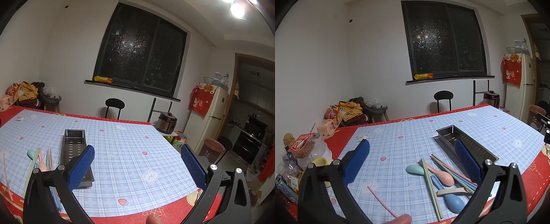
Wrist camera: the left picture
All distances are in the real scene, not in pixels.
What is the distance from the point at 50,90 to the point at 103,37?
98.1 cm

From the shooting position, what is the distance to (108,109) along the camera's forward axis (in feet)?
4.705

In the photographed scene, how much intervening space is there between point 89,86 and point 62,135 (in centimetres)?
101.9

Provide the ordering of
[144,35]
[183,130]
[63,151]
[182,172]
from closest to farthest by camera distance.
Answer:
[63,151] → [182,172] → [144,35] → [183,130]

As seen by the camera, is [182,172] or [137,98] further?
[137,98]

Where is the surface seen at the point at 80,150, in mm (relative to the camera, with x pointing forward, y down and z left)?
(373, 147, 229)

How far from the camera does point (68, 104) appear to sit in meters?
1.237

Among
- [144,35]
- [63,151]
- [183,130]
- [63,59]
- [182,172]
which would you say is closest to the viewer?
[63,151]

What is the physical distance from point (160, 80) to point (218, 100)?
1064 mm

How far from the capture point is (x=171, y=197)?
0.256 meters

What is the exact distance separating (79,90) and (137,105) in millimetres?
864

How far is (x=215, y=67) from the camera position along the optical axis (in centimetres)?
169.7

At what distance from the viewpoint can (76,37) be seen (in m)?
0.962

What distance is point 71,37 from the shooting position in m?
0.925

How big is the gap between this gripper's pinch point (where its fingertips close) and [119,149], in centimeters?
36.5

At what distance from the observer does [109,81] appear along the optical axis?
132.4cm

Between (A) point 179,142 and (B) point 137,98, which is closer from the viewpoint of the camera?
(B) point 137,98

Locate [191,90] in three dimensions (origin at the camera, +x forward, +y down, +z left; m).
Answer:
(1.849, -0.471, -1.073)

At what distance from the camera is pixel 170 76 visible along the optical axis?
1768 millimetres

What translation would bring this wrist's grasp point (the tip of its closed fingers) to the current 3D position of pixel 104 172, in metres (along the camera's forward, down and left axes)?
(0.185, 0.161, 0.111)

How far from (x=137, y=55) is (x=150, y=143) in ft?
4.498

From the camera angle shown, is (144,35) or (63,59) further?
(144,35)

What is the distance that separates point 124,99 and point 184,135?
1357mm

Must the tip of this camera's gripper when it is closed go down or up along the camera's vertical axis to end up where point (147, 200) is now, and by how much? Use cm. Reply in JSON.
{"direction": "down", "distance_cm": 22.0}

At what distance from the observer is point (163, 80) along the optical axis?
1741mm

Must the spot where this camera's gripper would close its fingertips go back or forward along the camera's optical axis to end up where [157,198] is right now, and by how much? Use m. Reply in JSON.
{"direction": "forward", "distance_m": 0.119}

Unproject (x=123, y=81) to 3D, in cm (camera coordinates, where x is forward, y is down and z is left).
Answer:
(150.0, -49.5, 19.8)
